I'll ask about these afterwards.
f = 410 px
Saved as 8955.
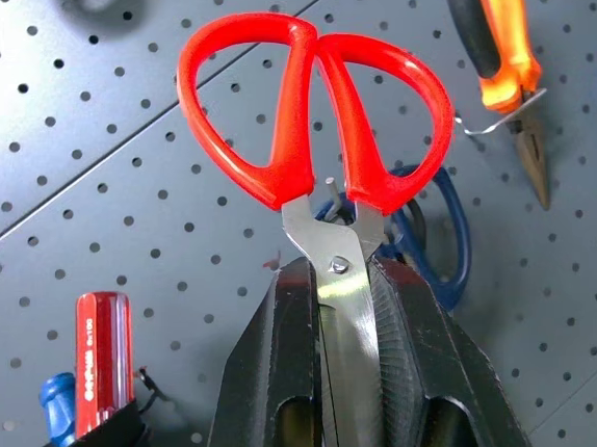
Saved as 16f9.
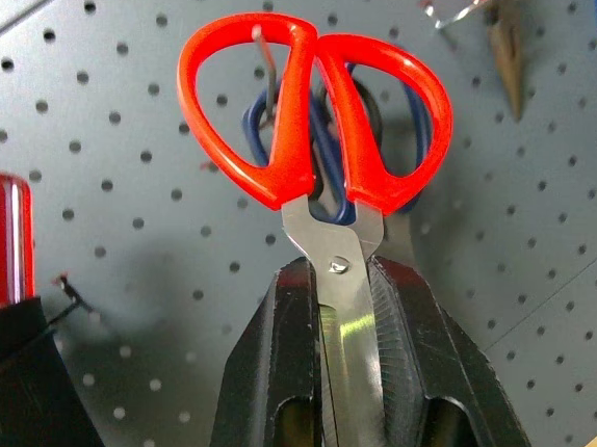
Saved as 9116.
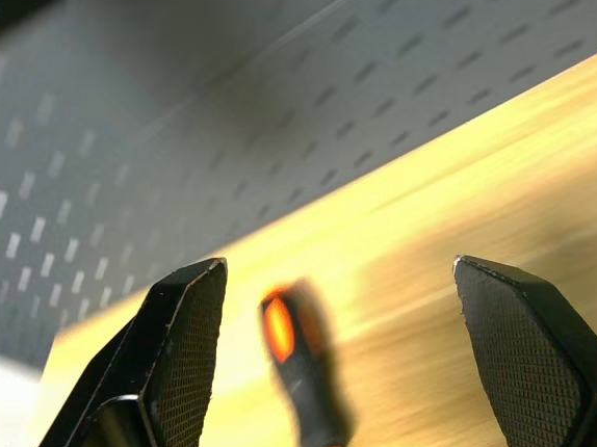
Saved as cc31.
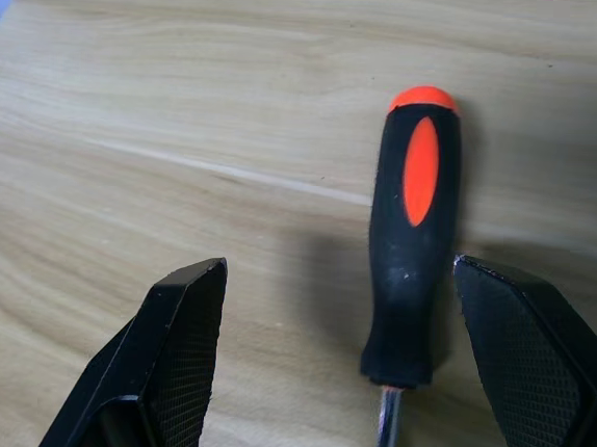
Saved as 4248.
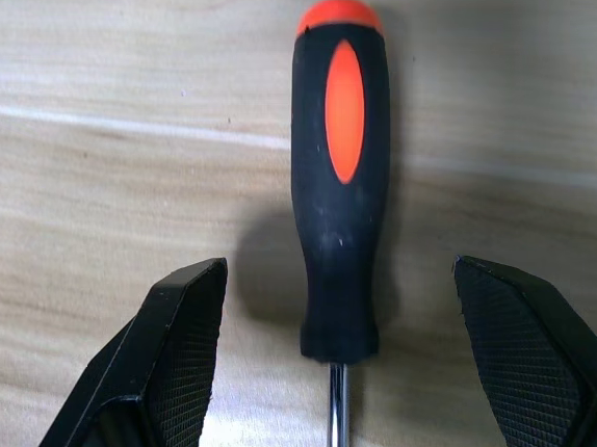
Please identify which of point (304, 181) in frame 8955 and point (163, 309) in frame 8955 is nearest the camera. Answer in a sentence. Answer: Of the two, point (304, 181) in frame 8955 and point (163, 309) in frame 8955, the one nearest the camera is point (304, 181) in frame 8955.
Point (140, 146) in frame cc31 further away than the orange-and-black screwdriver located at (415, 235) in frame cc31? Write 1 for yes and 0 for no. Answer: 1
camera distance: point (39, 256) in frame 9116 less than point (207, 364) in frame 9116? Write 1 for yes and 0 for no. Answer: 0
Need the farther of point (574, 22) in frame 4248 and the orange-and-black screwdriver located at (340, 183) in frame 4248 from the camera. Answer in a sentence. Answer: Seen from the camera, of point (574, 22) in frame 4248 and the orange-and-black screwdriver located at (340, 183) in frame 4248 the further one is point (574, 22) in frame 4248.
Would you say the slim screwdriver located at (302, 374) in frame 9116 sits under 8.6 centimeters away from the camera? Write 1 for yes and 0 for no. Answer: 0
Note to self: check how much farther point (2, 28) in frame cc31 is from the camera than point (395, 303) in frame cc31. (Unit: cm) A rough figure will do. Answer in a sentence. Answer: How much farther point (2, 28) in frame cc31 is than point (395, 303) in frame cc31 from the camera: 13 centimeters.
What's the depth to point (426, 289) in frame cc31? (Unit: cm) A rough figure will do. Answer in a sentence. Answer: The depth at point (426, 289) in frame cc31 is 11 centimeters.
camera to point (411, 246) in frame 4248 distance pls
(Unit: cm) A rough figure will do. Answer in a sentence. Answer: The range from the camera to point (411, 246) in frame 4248 is 12 centimeters.
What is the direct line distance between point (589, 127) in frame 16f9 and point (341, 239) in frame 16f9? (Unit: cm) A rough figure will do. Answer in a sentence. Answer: Point (589, 127) in frame 16f9 and point (341, 239) in frame 16f9 sit about 25 centimeters from each other.
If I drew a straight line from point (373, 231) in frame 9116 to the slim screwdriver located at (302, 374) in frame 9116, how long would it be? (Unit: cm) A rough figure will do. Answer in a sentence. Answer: The distance from point (373, 231) in frame 9116 to the slim screwdriver located at (302, 374) in frame 9116 is 10 centimeters.
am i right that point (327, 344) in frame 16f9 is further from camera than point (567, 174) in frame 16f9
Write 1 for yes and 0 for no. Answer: 0
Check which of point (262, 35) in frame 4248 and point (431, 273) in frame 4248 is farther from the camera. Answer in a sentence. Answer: Of point (262, 35) in frame 4248 and point (431, 273) in frame 4248, the one farther from the camera is point (262, 35) in frame 4248.
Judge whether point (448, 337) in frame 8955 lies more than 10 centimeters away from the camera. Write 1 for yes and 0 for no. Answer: 0
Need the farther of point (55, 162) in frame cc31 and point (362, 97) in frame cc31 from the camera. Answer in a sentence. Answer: Given point (55, 162) in frame cc31 and point (362, 97) in frame cc31, the farther one from the lens is point (55, 162) in frame cc31.
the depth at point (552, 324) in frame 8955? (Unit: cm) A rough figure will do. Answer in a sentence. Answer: Point (552, 324) in frame 8955 has a depth from the camera of 27 centimeters.
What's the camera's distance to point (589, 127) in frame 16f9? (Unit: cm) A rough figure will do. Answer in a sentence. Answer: Seen from the camera, point (589, 127) in frame 16f9 lies at a depth of 26 centimeters.
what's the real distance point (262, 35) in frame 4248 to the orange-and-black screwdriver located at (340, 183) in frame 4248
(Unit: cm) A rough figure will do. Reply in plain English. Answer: Straight-line distance, point (262, 35) in frame 4248 to the orange-and-black screwdriver located at (340, 183) in frame 4248: 7 centimeters.
